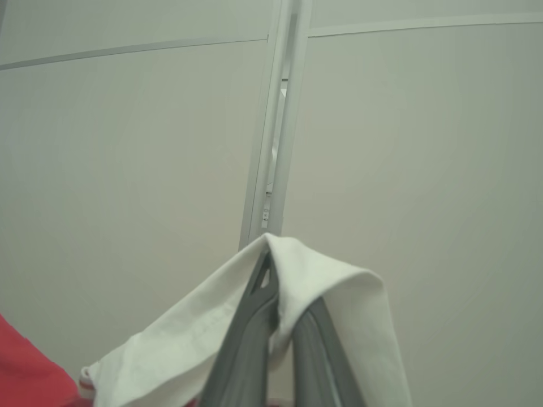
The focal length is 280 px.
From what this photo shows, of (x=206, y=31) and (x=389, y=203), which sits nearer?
(x=389, y=203)

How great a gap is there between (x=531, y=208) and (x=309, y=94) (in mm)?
410

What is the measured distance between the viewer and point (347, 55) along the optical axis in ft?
1.678

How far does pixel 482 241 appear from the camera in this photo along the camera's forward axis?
42.5 cm

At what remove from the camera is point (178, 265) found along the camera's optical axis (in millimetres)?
576

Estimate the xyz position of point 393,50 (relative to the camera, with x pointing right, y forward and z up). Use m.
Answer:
(0.216, 0.486, 0.272)

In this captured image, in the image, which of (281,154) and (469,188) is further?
(281,154)

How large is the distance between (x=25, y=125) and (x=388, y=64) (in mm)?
911

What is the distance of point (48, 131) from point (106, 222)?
0.315 metres

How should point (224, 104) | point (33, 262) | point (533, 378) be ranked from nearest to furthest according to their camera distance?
1. point (533, 378)
2. point (224, 104)
3. point (33, 262)

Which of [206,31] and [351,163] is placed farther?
[206,31]

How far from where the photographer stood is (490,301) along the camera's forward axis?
0.414 meters

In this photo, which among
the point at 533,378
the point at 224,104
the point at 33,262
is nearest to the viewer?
the point at 533,378

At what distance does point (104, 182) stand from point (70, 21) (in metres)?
0.468

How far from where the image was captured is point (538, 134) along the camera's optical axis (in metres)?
0.411

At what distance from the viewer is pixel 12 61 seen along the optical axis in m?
0.780

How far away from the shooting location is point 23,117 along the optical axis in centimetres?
74.8

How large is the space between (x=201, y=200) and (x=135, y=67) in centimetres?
36.9

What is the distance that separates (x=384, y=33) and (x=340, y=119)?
172mm

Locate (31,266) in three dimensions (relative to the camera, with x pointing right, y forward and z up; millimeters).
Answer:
(-600, 692, -158)

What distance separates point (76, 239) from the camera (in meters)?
0.658

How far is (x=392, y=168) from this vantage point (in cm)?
47.6

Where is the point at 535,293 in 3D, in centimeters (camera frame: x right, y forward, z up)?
(39.5, 39.6, -13.5)
